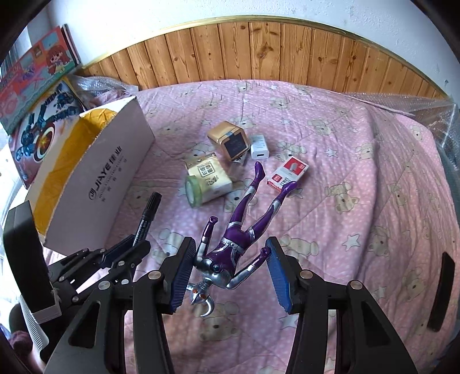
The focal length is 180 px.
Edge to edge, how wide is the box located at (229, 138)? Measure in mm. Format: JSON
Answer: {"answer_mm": 51}
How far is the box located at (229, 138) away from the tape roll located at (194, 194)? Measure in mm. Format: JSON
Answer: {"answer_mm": 103}
